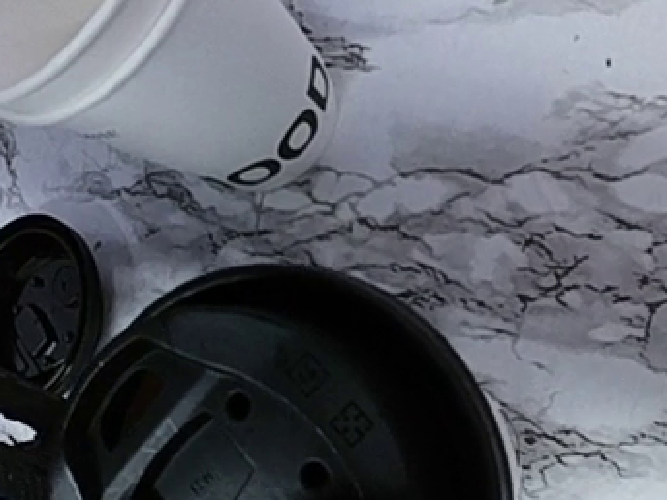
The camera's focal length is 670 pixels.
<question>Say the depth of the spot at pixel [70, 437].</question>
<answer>Maybe 4.9 in.</answer>
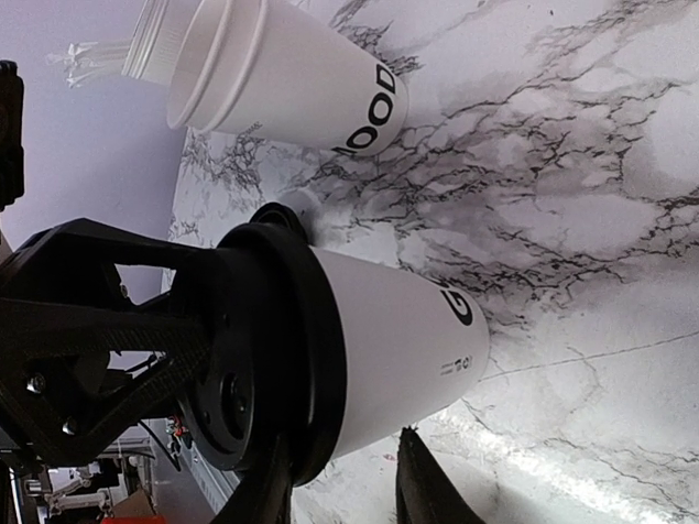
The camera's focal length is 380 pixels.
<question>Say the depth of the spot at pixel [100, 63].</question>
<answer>Maybe 11.4 in.</answer>
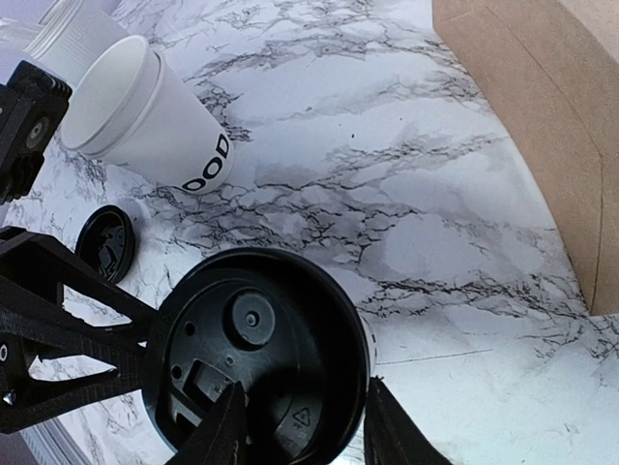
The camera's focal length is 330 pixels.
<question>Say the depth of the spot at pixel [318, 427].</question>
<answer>Maybe 3.3 in.</answer>
